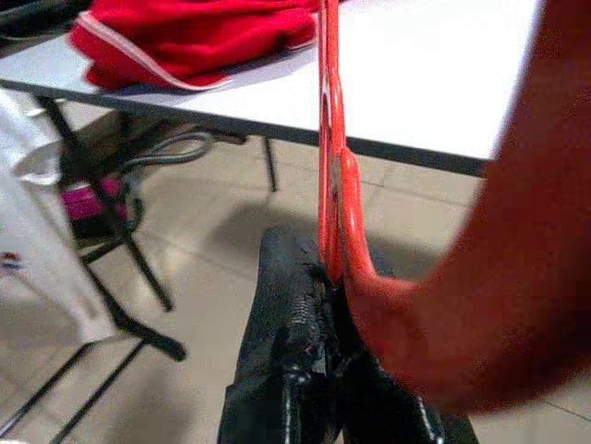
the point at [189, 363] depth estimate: 92.6 cm
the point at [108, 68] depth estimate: 38.9 cm
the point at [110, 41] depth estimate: 35.9 cm
